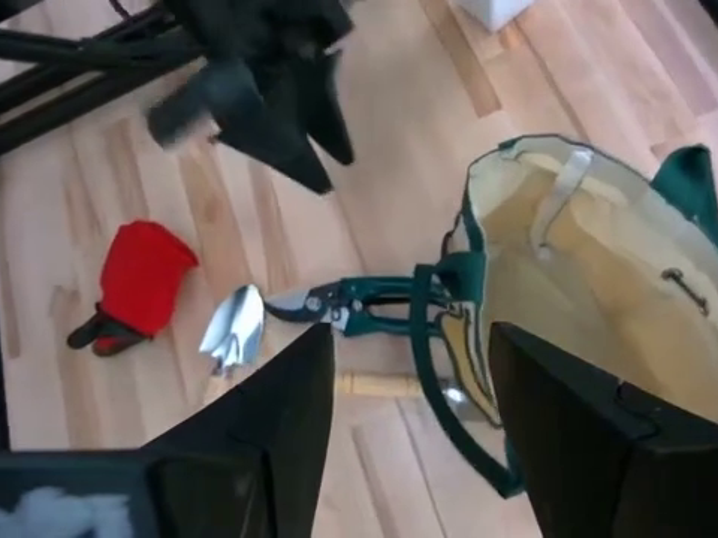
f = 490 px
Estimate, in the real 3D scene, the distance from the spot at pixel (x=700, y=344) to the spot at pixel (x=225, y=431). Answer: Approx. 282 mm
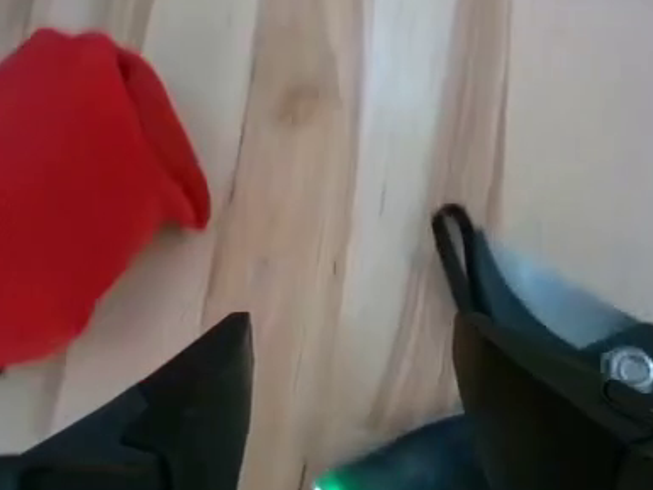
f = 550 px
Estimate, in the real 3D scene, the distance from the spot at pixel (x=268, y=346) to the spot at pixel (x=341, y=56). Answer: Approx. 97 mm
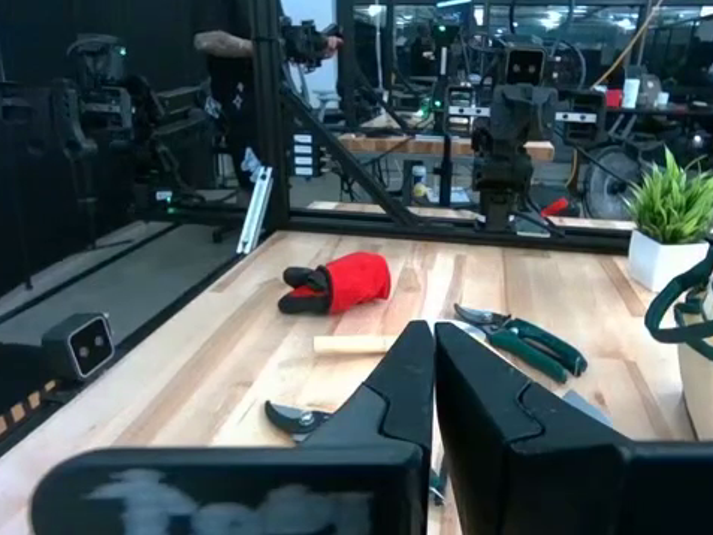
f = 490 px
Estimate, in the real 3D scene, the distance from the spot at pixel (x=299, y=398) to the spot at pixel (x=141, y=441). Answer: Approx. 123 mm
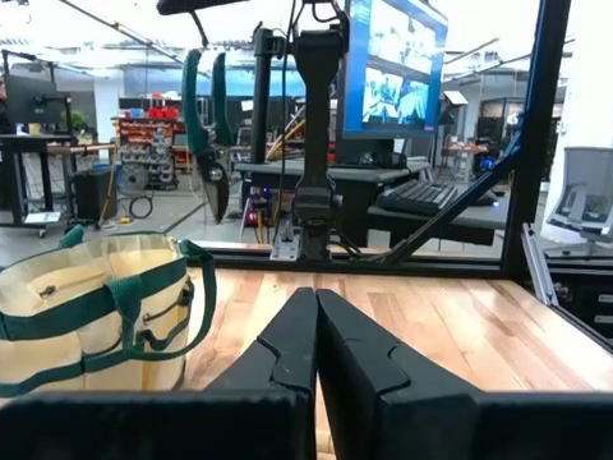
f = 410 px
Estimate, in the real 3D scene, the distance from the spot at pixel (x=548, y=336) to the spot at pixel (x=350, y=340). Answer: Approx. 577 mm
